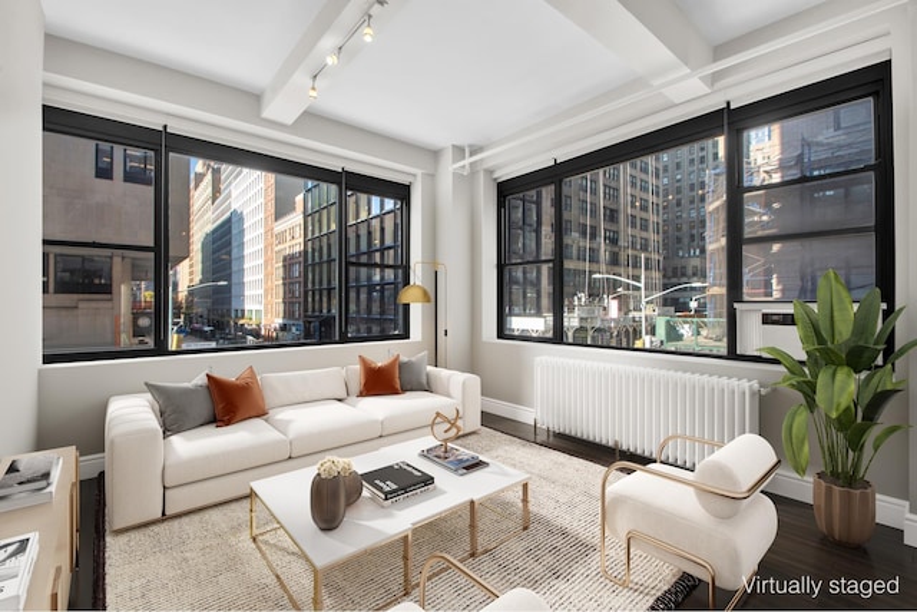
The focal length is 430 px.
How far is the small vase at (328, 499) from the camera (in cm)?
191.1
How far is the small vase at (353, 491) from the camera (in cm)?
210.5
